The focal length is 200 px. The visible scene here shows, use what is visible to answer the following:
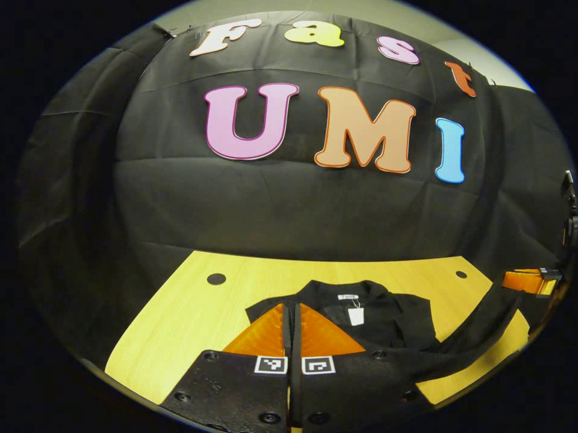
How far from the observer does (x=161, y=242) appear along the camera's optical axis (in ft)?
2.04

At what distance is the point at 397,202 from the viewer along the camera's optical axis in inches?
21.79

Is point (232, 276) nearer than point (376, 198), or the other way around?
point (232, 276)

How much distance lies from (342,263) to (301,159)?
1.266 feet

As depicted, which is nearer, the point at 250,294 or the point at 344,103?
the point at 250,294

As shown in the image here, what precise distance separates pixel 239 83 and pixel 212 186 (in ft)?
1.31

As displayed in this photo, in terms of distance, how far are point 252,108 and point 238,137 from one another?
0.11 metres

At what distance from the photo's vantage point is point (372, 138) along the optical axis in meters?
0.49

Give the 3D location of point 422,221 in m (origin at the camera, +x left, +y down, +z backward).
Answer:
(-0.477, 0.017, -0.562)

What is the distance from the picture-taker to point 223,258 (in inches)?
21.32

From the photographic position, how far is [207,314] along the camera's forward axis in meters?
0.32

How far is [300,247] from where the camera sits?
2.056 ft

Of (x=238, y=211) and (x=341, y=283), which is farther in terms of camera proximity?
(x=238, y=211)

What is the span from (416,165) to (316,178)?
347 millimetres

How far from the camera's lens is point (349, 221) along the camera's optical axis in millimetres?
586

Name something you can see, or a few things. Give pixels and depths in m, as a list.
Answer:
- yellow worktop [180,319]: 0.287 m
- neck label [347,297]: 0.402 m
- black garment [366,313]: 0.341 m

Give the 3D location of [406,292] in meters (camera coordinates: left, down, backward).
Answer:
(-0.315, 0.234, -0.406)

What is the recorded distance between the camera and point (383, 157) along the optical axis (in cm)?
50.9
